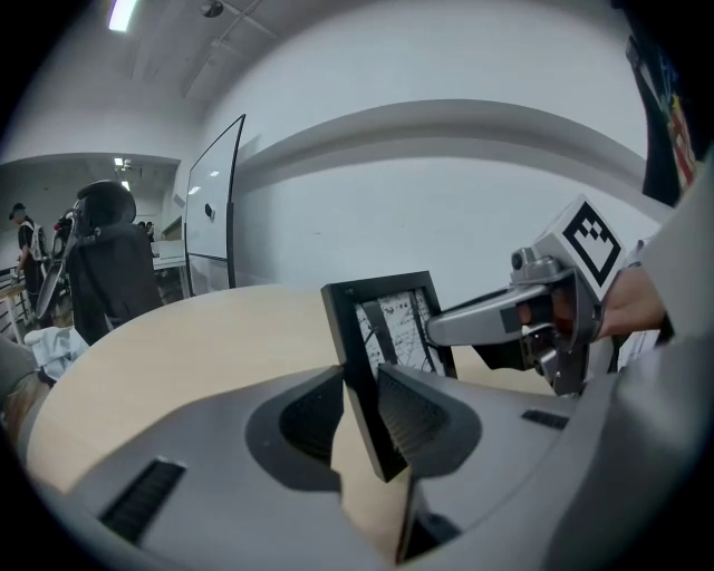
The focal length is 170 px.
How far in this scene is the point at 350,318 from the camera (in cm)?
10.8

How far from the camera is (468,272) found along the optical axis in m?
0.57

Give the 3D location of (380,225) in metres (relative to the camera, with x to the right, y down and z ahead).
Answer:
(0.105, -0.258, 0.707)

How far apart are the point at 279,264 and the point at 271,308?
66.5 centimetres

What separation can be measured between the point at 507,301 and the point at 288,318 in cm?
44.5

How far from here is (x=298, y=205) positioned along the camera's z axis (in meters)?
0.91

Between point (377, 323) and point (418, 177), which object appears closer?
point (377, 323)

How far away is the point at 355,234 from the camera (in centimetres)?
77.1

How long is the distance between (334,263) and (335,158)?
55.3cm

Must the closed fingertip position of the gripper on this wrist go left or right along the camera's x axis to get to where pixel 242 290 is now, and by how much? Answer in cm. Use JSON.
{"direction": "left", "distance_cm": 48.4}

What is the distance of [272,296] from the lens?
58.5 cm

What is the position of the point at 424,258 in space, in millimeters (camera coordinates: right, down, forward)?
(272, -107, 646)

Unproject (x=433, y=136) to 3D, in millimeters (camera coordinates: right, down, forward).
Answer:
(314, -609, 521)

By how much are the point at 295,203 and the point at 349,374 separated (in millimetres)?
1044

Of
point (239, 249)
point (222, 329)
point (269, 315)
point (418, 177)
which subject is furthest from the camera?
point (239, 249)

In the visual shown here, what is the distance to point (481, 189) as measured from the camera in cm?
49.4

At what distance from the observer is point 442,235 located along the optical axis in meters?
0.60

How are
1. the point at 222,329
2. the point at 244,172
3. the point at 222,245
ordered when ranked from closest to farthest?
1. the point at 222,329
2. the point at 222,245
3. the point at 244,172

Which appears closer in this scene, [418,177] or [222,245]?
[418,177]

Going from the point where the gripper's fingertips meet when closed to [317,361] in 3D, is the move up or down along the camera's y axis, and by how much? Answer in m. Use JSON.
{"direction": "down", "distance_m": 0.082}

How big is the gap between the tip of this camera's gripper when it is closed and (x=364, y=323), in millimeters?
27

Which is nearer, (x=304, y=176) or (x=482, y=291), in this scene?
(x=482, y=291)

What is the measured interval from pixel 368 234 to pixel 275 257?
69.5cm

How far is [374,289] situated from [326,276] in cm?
78.9

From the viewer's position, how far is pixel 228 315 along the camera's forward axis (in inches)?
15.77

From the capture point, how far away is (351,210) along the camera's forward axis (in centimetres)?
75.7

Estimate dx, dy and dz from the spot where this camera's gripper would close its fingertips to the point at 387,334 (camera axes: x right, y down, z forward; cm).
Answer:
(1.5, -1.7, 1.0)
